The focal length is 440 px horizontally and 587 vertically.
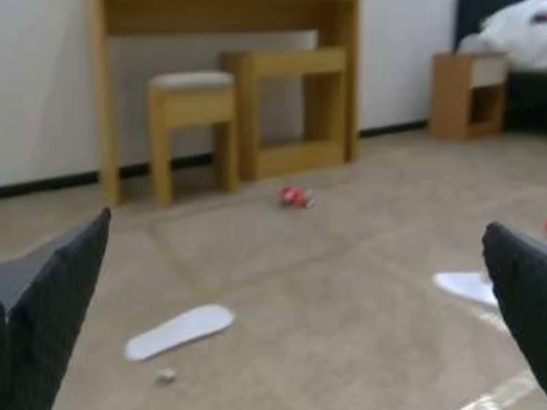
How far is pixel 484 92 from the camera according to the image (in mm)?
3030

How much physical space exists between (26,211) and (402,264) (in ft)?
5.082

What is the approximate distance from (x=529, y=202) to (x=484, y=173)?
42.2 centimetres

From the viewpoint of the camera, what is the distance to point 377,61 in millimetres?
3048

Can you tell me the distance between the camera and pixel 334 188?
205.8cm

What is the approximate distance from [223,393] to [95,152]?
165.3 cm

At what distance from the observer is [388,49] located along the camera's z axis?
3081mm

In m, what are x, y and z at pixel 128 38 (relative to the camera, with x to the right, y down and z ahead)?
(-0.734, -0.630, 2.236)

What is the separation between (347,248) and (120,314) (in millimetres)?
716

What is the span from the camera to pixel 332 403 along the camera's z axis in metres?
0.814

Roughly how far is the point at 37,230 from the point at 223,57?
3.778ft

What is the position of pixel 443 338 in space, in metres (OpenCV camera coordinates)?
(0.378, 0.224, 0.987)

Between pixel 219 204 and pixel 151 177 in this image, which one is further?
pixel 151 177

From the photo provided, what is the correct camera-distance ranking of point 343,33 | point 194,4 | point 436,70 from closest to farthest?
point 194,4 → point 343,33 → point 436,70

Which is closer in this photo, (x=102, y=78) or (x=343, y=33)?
(x=102, y=78)

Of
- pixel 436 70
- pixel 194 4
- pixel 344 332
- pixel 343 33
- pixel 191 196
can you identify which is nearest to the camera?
pixel 344 332

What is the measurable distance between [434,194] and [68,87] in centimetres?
172.7

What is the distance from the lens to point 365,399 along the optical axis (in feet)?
2.698

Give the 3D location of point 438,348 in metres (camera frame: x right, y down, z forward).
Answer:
(0.356, 0.233, 0.954)

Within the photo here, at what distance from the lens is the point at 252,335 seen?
1019 mm

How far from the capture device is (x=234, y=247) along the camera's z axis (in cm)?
147.9

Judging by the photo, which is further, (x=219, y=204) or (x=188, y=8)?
(x=188, y=8)

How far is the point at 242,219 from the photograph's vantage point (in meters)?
1.715
